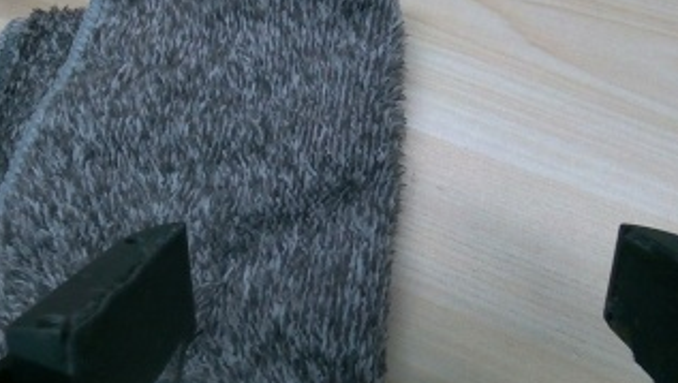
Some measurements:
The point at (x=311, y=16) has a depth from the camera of 6.9 inches.
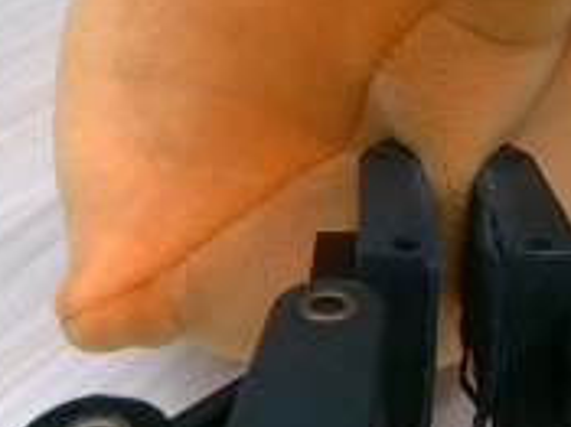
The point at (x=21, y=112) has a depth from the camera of 9.8 inches.
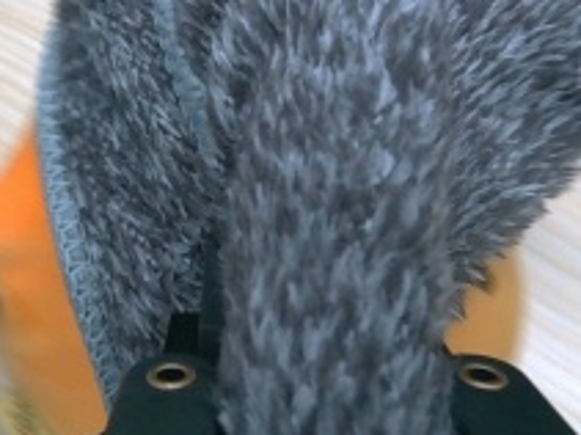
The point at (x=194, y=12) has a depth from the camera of 3.8 inches.
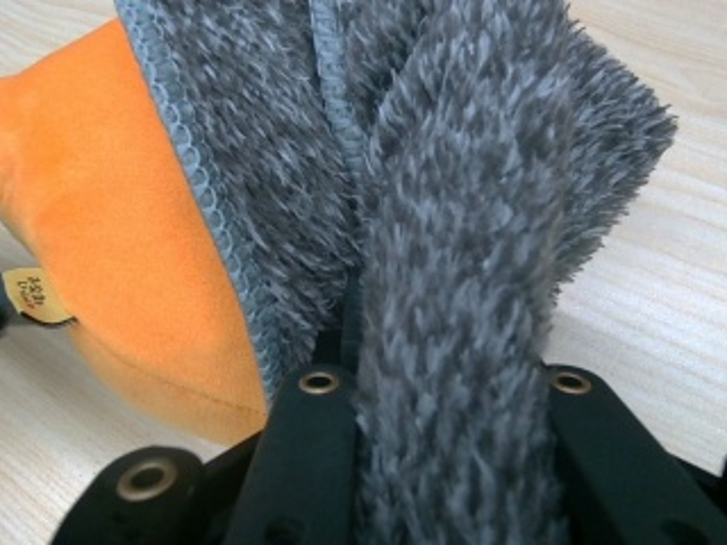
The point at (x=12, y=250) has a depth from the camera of 8.7 inches.
